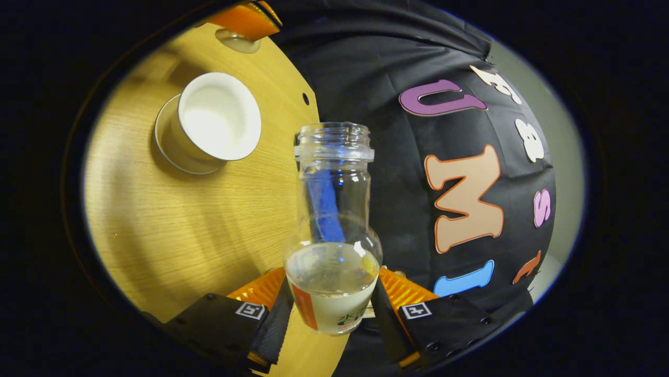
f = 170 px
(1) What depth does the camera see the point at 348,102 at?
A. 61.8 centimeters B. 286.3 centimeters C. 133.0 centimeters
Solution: A
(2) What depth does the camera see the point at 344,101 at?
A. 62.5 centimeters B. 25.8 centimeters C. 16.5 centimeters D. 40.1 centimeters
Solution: A
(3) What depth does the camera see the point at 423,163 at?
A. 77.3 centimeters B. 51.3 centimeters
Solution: B
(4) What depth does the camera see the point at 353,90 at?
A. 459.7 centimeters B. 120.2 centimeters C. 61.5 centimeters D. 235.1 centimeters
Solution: C
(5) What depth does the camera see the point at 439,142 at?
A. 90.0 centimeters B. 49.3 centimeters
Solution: B
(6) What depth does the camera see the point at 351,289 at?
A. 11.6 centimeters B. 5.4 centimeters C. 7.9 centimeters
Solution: C
